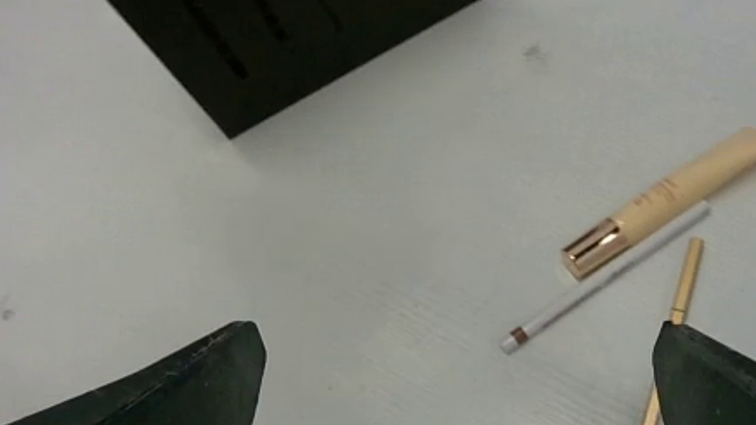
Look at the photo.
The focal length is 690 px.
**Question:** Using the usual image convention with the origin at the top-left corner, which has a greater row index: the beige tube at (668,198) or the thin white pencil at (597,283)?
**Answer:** The thin white pencil

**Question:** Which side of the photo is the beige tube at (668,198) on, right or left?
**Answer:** Right

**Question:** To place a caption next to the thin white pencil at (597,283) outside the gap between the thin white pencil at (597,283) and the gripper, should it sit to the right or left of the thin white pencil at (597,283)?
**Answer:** Right

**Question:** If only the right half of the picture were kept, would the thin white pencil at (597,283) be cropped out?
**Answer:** No

